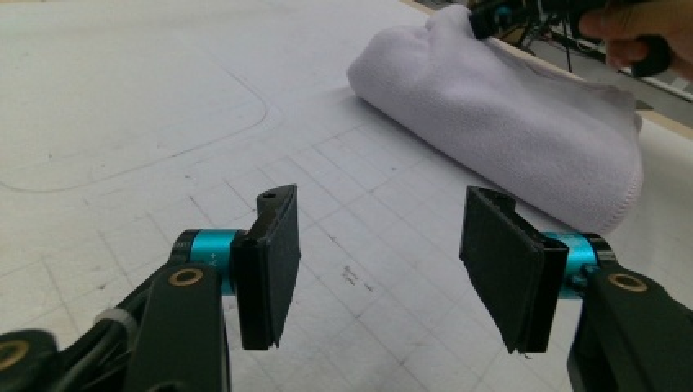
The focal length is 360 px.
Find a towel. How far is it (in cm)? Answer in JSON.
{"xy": [505, 115], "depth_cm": 21.8}
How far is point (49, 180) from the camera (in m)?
0.162
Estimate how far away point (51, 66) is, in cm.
22.7
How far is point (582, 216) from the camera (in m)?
0.196
